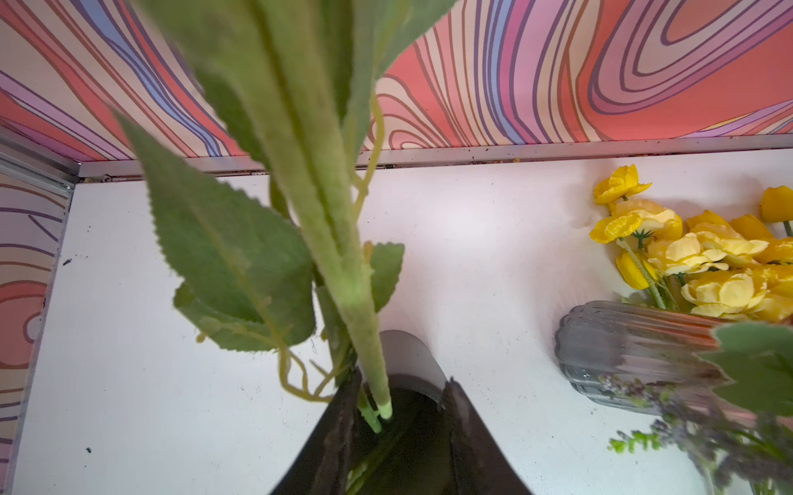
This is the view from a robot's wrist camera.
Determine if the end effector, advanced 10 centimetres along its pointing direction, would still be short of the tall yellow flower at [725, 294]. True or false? true
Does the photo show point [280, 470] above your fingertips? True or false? false
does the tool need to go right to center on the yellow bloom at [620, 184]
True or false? true
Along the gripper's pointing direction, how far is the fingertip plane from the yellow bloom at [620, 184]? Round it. 11 inches
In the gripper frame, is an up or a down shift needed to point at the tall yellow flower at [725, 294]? down
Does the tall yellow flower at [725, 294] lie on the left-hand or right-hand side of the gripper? right
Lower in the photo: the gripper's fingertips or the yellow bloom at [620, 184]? the gripper's fingertips
